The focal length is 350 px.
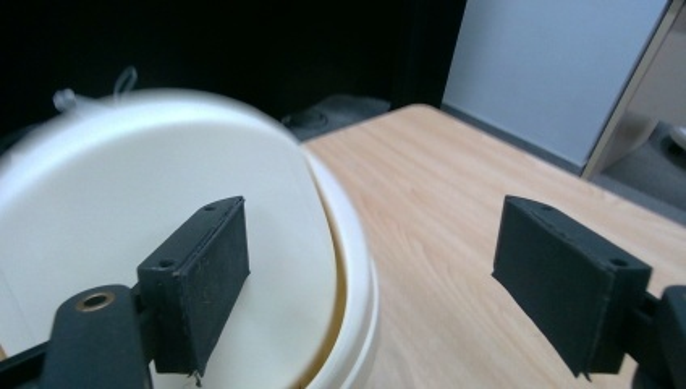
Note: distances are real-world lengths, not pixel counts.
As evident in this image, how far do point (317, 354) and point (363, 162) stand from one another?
354mm

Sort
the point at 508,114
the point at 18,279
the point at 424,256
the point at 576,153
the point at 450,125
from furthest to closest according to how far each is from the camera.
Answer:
the point at 508,114 > the point at 576,153 > the point at 450,125 > the point at 424,256 > the point at 18,279

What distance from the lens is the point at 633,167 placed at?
149.0 cm

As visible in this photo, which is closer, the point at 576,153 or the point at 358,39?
the point at 576,153

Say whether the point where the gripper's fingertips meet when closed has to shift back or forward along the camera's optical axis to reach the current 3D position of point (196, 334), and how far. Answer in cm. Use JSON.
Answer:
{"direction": "back", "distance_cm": 4.7}

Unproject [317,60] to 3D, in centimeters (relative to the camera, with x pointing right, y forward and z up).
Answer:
(-10.6, 152.7, 57.9)

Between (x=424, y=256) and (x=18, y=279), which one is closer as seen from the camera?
(x=18, y=279)

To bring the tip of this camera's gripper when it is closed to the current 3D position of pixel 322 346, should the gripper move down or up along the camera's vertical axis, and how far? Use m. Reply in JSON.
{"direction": "down", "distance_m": 0.041}

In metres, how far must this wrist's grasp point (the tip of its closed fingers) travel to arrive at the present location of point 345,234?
0.017

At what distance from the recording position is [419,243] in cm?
33.7

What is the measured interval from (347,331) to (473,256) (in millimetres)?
249

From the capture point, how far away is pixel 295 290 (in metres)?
0.115

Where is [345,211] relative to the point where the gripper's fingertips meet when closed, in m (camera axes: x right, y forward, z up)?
(-0.008, 0.018, 0.000)

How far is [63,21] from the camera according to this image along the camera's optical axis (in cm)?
99.9

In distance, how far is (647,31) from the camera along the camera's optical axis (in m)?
1.080

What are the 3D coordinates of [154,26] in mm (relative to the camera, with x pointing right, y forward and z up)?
(-607, 1127, 540)

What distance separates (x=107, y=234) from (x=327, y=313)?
7.0 centimetres

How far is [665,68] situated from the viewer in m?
1.093

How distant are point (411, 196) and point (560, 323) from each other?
1.056 feet

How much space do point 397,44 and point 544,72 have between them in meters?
0.589

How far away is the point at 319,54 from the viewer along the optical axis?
1513mm

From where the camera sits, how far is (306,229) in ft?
0.402

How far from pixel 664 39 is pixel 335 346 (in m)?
1.471

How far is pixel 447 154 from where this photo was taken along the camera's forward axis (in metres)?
0.464

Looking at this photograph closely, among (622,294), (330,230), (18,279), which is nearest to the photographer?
(622,294)

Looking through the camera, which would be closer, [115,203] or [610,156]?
[115,203]

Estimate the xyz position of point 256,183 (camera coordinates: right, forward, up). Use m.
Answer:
(-0.029, 0.118, 0.003)
